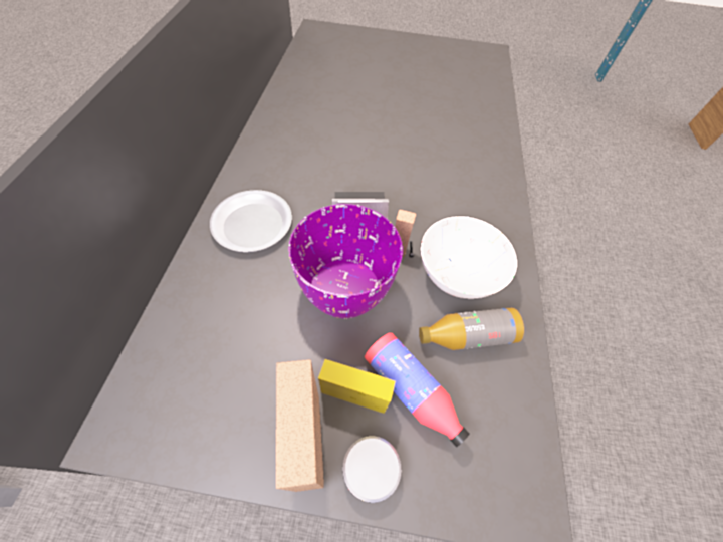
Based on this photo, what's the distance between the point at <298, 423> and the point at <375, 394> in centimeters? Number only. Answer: 15.5
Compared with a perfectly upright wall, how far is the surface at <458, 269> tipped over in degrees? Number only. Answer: 90
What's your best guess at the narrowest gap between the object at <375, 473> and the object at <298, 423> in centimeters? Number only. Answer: 3.0
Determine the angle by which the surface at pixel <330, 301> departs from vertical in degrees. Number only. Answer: 3
